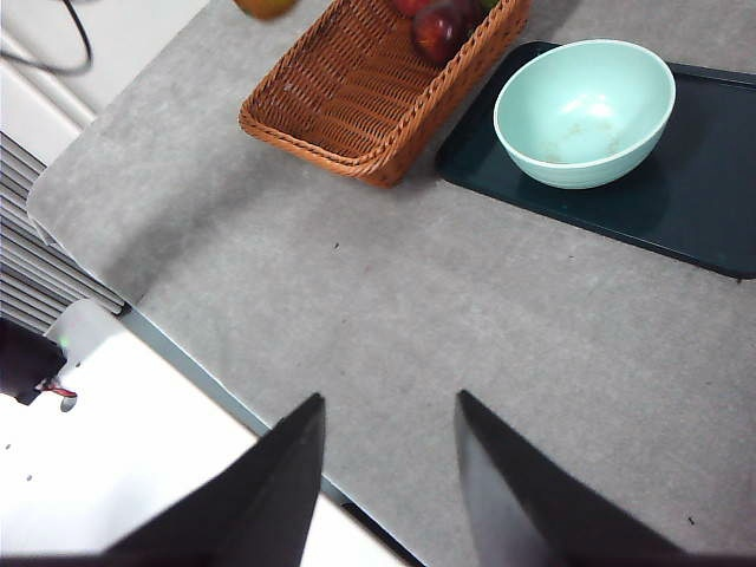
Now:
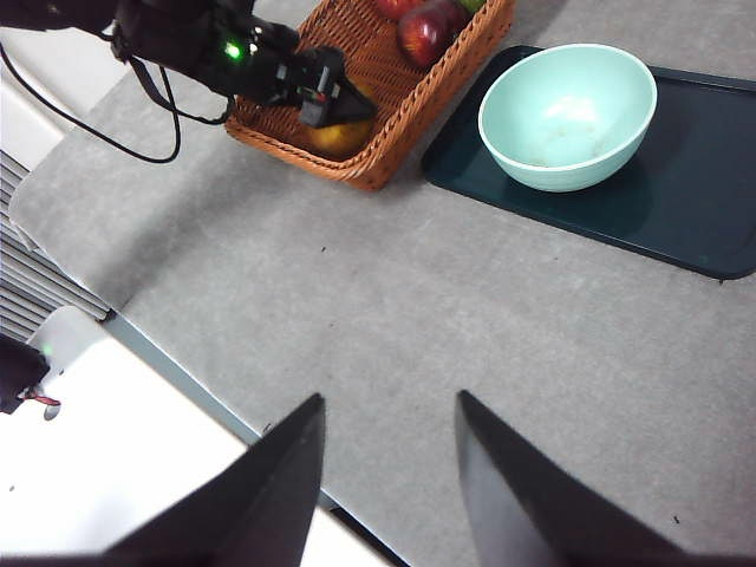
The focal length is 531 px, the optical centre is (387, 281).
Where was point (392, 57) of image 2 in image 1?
[407, 53]
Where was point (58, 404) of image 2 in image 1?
[75, 396]
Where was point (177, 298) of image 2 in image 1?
[192, 292]
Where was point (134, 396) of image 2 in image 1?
[148, 389]
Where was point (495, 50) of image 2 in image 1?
[511, 46]
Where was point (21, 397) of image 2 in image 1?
[39, 389]
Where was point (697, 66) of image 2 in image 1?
[716, 63]
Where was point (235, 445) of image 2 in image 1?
[248, 438]
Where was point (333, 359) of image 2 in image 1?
[346, 355]
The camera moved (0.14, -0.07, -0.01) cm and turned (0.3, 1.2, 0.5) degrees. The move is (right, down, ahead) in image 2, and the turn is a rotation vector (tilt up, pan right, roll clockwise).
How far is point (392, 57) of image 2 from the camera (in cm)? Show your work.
Same point in image 1: (407, 53)
Lens distortion: small
Without the rotation = (407, 53) rotated by (-0.3, -1.2, -0.5) degrees = (394, 56)
Parallax in x = 394 - 392 = 2 px, too small to triangulate
Estimated depth ~ 55.3 cm
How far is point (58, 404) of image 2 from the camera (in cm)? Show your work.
Same point in image 1: (75, 396)
Lens distortion: small
Without the rotation = (75, 396) rotated by (-0.3, -1.2, -0.5) degrees = (61, 403)
Parallax in x = 61 - 58 = 3 px, too small to triangulate
Estimated depth ~ 48.3 cm
